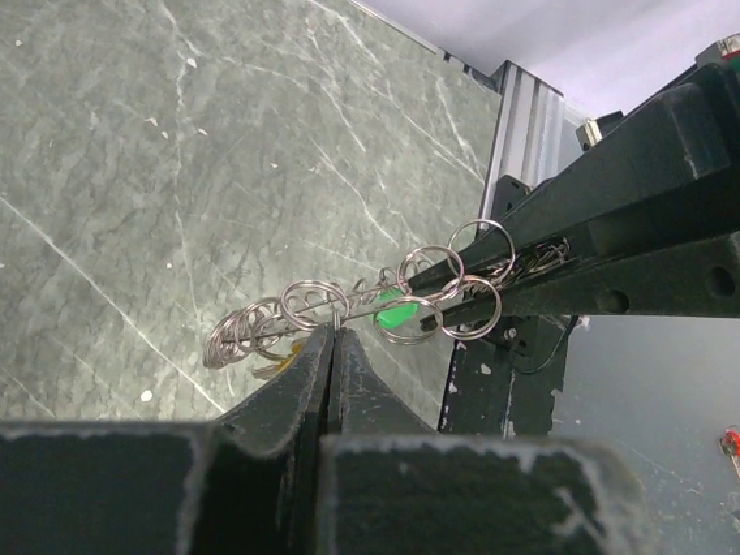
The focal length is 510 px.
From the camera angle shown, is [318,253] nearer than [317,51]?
Yes

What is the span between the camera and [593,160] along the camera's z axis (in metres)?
0.145

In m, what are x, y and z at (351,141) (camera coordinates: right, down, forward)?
(-0.019, -0.135, 0.506)

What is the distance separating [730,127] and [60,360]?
367mm

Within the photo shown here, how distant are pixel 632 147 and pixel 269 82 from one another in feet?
1.382

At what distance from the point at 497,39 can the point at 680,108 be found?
59.4 centimetres

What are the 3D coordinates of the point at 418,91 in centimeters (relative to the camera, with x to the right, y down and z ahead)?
(5.5, -20.9, 57.6)

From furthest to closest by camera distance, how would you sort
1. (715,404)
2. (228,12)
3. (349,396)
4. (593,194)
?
(715,404) → (228,12) → (593,194) → (349,396)

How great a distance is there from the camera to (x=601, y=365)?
53.5 cm

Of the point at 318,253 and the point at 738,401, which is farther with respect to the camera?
the point at 738,401

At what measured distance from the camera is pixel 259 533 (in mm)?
57

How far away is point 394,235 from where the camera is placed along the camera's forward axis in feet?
1.591

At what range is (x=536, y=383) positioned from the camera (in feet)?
1.594

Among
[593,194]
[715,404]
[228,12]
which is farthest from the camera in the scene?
[715,404]

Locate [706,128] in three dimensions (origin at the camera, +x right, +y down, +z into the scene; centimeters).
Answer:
(7.8, -3.5, 11.9)

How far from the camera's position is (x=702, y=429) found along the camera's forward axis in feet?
1.862

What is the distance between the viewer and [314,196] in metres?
0.463

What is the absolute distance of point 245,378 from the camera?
1.236ft

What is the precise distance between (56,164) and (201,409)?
0.699 feet

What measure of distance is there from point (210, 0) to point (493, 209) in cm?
35.6

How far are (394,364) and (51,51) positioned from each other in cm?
38.1

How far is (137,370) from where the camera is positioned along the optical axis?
34.7 cm

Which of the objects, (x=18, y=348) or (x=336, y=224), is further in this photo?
(x=336, y=224)
